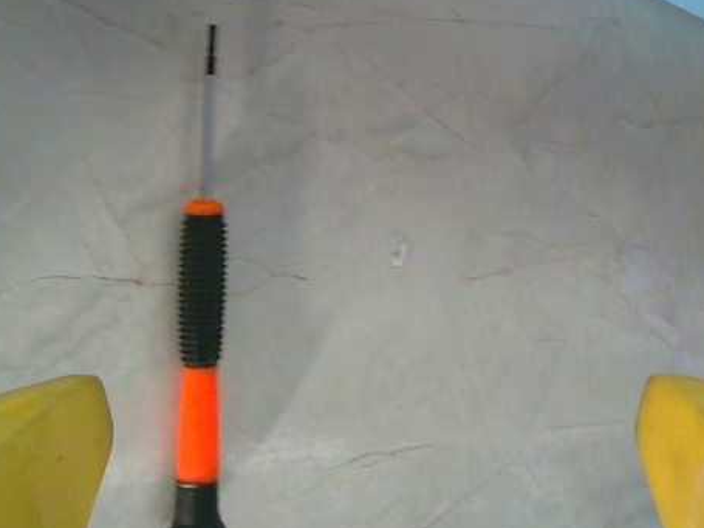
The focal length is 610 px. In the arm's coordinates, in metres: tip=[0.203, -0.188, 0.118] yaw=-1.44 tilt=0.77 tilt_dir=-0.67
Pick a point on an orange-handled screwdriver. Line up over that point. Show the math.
Orange-handled screwdriver: at (200, 364)
Spot straight below the gripper: (184, 323)
Error right in the picture ≈ 0.004 m
Error up in the picture ≈ -0.012 m
Picture right, in the arm's axes = (cos(yaw), sin(yaw)) = (cos(-1.44), sin(-1.44)) = (0.130, -0.991)
Picture up, in the arm's axes = (-sin(yaw), cos(yaw)) = (0.991, 0.130)
Move = error right · picture right + error up · picture up = 0.004 · (0.130, -0.991) + (-0.012) · (0.991, 0.130) = (-0.011, -0.006) m
New position = tip + move = (0.203, -0.188) + (-0.011, -0.006) = (0.192, -0.194) m
Distance to move = √((-0.011)² + (-0.006)²) = 0.013 m
Lined up already (within 0.02 m)? 0.013 < 0.02, so yes
